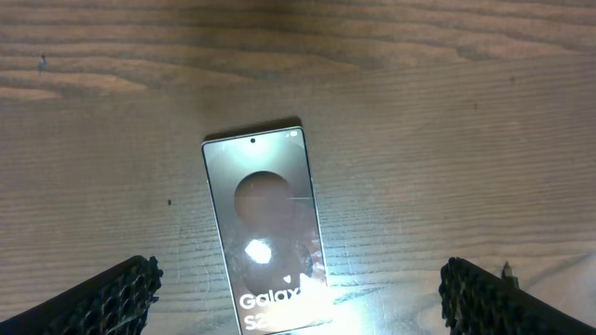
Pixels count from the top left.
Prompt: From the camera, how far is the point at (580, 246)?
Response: 10.7 in

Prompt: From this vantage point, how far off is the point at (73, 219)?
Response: 8.9 in

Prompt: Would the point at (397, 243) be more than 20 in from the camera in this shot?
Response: No

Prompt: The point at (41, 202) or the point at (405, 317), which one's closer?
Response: The point at (41, 202)

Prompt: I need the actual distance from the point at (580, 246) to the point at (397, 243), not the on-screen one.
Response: 6.9 in

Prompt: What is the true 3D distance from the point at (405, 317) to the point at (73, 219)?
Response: 11.1 in

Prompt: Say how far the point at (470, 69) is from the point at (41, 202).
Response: 13.7 in

